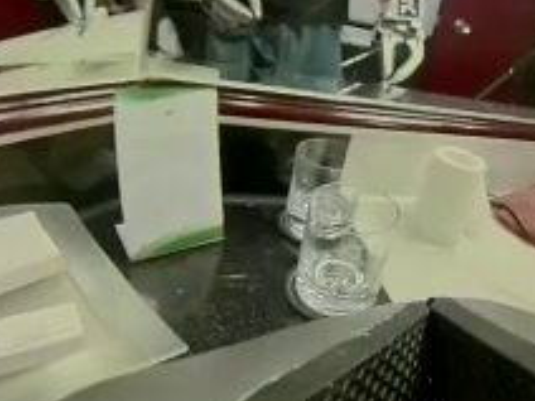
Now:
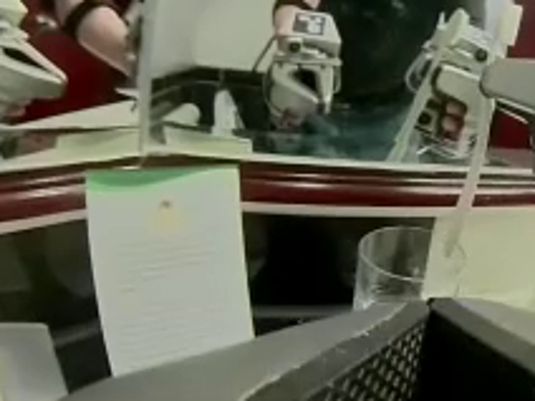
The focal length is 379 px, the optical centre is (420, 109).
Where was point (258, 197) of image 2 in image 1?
[225, 113]
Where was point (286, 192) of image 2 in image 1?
[239, 109]
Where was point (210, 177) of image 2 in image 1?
[197, 96]
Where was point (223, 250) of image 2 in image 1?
[204, 147]
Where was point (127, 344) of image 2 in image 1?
[137, 210]
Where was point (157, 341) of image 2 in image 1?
[157, 208]
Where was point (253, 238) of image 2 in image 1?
[219, 142]
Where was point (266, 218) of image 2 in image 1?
[229, 128]
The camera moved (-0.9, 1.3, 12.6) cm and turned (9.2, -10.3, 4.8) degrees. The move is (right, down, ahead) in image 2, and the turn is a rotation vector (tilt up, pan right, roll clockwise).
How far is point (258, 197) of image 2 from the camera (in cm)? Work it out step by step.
In image 1: (225, 113)
Lens distortion: too large to triangulate
Depth by eye ≈ 27.0 cm
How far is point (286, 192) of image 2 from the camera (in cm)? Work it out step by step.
In image 1: (239, 109)
Lens distortion: too large to triangulate
Depth by eye ≈ 27.7 cm
